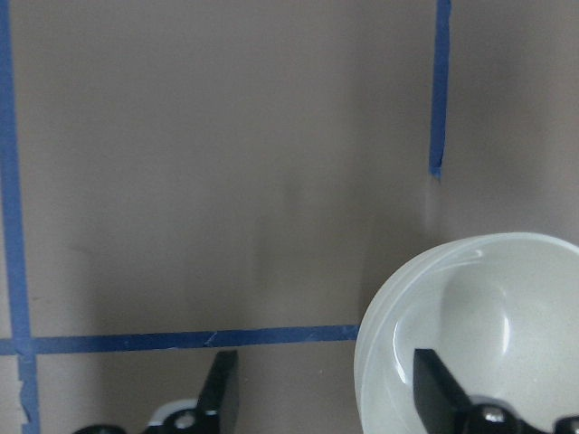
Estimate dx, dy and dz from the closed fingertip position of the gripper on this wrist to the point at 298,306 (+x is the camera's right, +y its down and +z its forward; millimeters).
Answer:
(-8, -4, 96)

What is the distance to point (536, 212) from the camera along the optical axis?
275mm

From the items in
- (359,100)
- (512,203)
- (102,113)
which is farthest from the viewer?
(512,203)

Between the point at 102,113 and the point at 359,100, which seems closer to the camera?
the point at 102,113

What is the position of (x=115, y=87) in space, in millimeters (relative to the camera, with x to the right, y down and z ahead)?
(-96, -72, 228)

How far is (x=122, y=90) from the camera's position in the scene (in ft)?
0.751

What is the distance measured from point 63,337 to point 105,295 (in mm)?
33

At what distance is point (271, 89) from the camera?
9.48 inches

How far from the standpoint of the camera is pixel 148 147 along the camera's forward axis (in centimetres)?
23.4

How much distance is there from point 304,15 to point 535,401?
273 mm

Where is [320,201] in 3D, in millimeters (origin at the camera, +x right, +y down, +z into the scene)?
(17, -11, 252)

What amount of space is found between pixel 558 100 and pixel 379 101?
0.397ft

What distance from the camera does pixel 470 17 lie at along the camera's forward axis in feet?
0.836

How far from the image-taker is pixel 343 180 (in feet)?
0.829

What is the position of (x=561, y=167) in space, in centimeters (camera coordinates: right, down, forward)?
(17.7, -3.4, 27.5)

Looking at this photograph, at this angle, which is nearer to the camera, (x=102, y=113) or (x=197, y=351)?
(x=102, y=113)

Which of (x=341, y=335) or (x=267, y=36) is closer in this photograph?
(x=267, y=36)

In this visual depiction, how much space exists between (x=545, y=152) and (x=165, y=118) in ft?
0.784

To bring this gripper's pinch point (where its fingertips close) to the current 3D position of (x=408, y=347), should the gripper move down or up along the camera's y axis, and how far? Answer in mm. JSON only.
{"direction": "down", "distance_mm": 24}

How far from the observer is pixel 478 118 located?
0.860 ft

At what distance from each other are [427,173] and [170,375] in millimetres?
198

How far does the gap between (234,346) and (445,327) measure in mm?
135

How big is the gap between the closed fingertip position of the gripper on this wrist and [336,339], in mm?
105

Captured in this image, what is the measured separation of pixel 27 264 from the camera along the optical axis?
0.756 ft

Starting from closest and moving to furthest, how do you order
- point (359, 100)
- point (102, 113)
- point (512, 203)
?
point (102, 113) → point (359, 100) → point (512, 203)

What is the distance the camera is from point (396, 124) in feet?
0.835

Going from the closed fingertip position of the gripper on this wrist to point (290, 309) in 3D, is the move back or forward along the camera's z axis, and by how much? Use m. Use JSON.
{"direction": "forward", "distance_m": 0.096}
